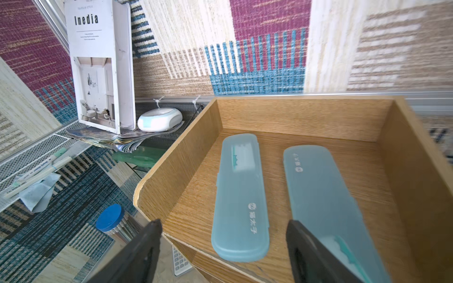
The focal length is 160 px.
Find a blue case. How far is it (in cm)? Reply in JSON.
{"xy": [239, 236], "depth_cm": 19.8}
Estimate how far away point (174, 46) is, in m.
0.389
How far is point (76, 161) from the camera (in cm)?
53.0
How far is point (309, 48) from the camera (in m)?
0.291
